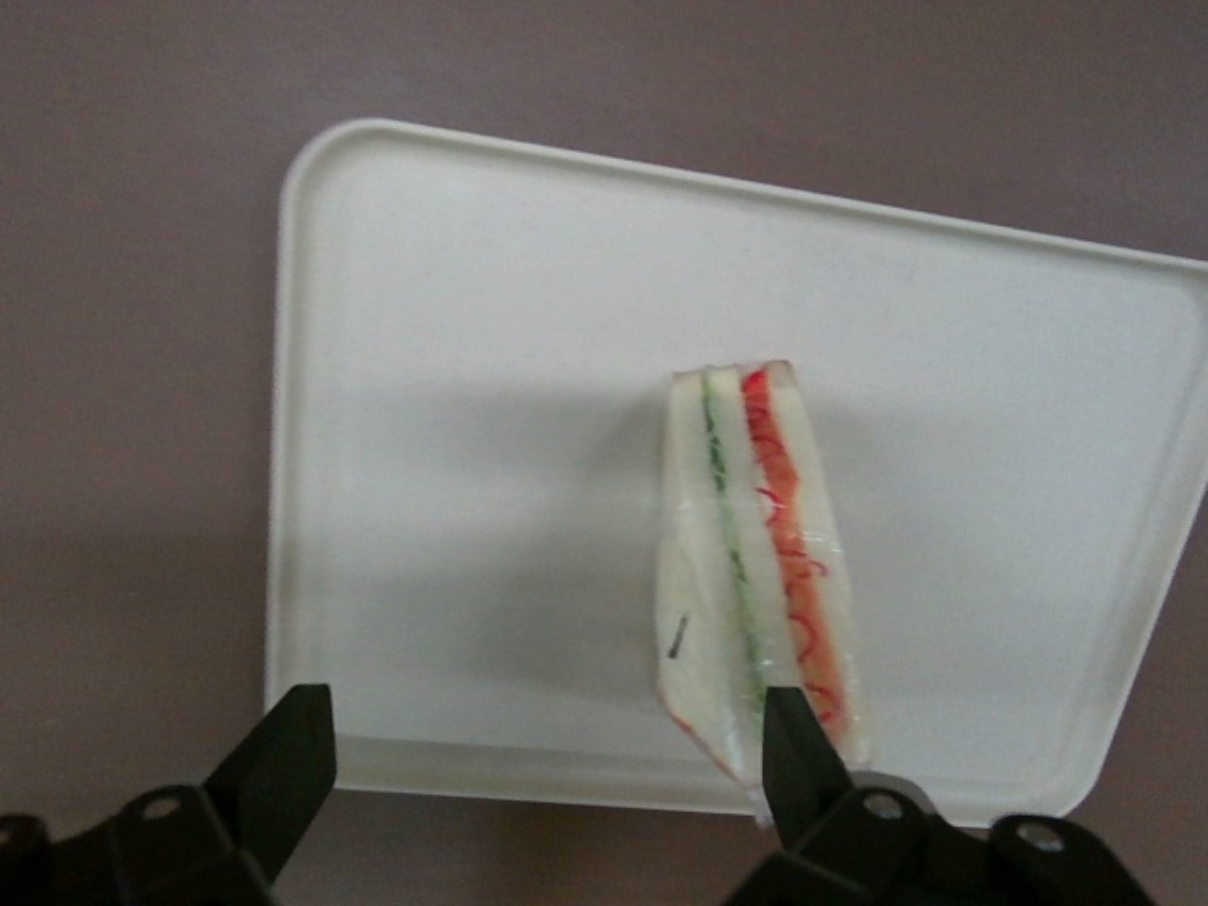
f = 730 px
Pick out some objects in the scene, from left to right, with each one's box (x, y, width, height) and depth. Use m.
1. white plastic tray: [266, 121, 942, 702]; 0.277 m
2. wrapped sandwich: [657, 361, 213, 443]; 0.227 m

